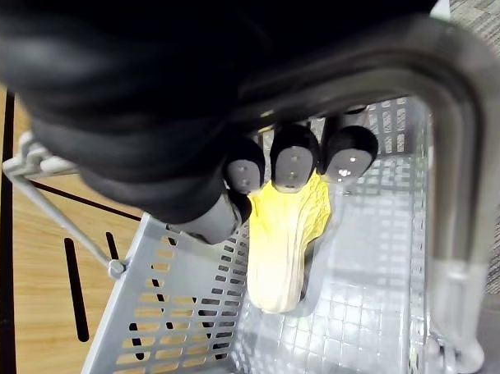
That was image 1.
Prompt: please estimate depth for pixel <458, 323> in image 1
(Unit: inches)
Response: Roughly 3.1 inches from the viewpoint.

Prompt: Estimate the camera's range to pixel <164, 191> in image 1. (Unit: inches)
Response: 2.7 inches.

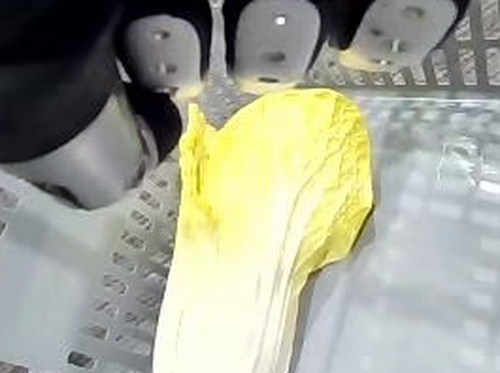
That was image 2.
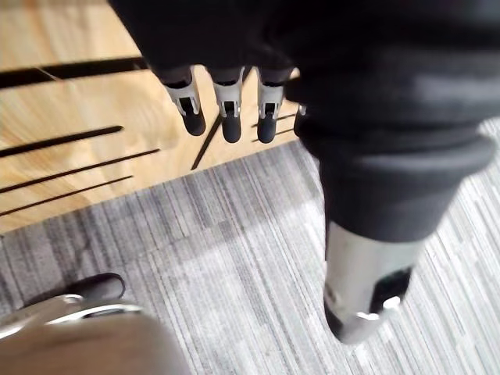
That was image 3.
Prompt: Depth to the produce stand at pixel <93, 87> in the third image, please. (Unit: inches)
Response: 7.6 inches from the camera.

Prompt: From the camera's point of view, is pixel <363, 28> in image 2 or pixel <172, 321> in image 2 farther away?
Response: Pixel <172, 321> in image 2.

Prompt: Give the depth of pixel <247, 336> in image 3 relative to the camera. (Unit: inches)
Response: Estimated at 24.3 inches.

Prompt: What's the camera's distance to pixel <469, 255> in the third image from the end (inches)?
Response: Roughly 2.6 inches.

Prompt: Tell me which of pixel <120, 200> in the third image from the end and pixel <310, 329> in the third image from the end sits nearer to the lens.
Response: pixel <120, 200> in the third image from the end

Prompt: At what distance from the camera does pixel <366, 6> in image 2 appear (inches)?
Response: That's 3.7 inches.

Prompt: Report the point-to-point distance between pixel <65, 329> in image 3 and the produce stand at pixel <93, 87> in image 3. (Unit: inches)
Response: About 9.0 inches, straight-line.

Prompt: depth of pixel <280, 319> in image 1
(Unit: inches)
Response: Its depth is about 12.3 inches.

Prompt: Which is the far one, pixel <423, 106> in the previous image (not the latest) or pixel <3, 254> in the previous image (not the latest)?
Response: It would be pixel <423, 106> in the previous image (not the latest).

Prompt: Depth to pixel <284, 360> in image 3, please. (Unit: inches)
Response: About 25.3 inches.

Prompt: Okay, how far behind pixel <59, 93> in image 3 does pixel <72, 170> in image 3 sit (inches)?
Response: That's about 5.2 inches.

